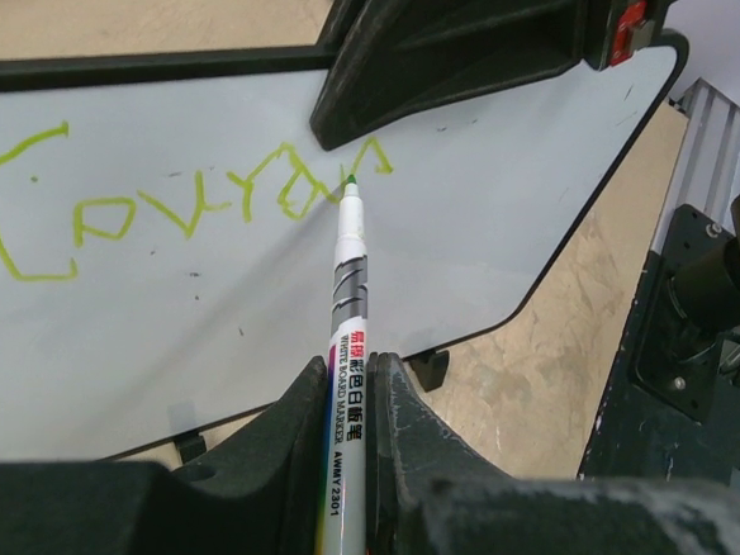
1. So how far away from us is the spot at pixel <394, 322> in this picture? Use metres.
0.282 m.
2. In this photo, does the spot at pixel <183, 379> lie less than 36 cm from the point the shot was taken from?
Yes.
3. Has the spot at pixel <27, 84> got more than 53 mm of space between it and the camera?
Yes.
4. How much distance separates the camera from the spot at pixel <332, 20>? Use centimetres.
14.7 cm.
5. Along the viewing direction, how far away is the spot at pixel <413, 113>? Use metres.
0.163 m.
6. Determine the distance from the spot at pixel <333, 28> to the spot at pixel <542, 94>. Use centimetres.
8.9 cm.
